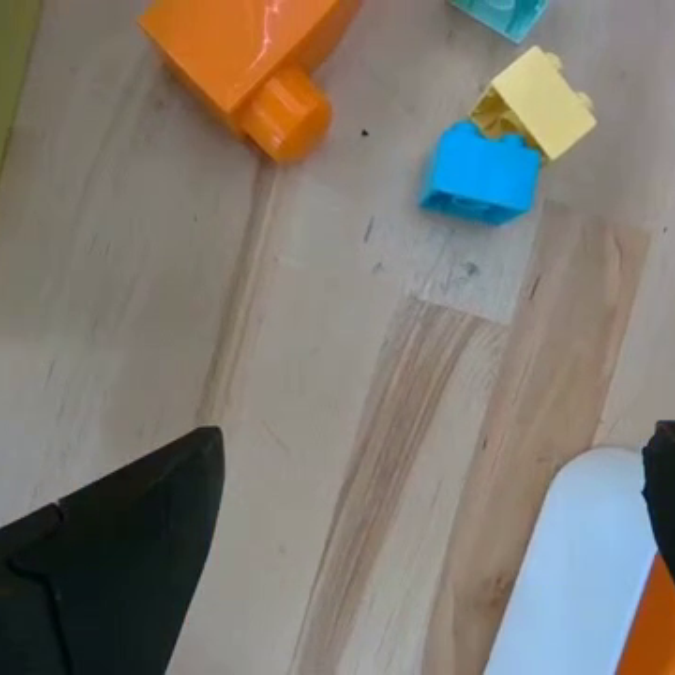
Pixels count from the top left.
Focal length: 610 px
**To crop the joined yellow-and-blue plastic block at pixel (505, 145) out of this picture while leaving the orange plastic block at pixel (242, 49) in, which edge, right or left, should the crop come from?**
right

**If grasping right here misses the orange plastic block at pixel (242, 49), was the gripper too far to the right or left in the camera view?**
right

